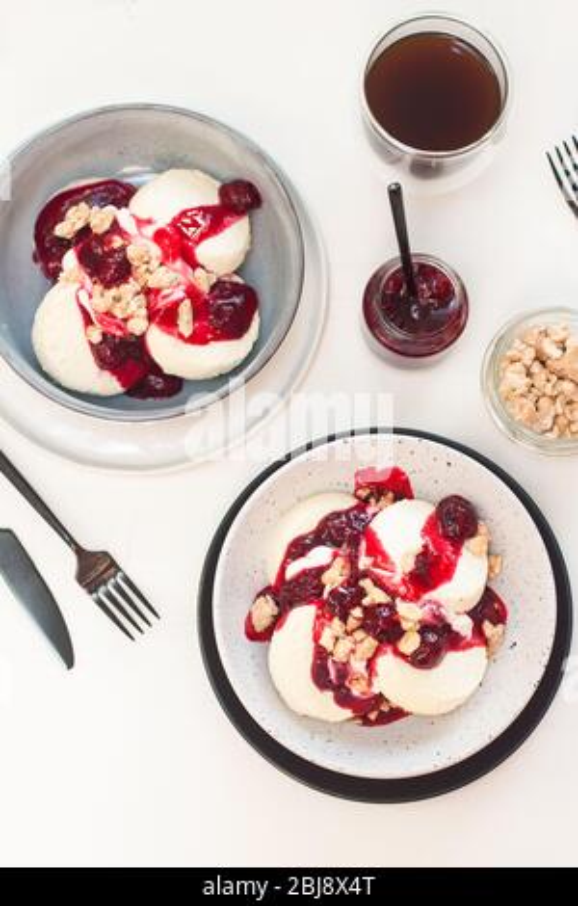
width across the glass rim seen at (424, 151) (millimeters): 76
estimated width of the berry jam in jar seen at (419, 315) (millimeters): 54
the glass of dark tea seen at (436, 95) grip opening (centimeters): 8
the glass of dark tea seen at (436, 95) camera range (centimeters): 91
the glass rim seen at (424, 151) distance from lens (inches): 36
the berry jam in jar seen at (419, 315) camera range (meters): 0.91
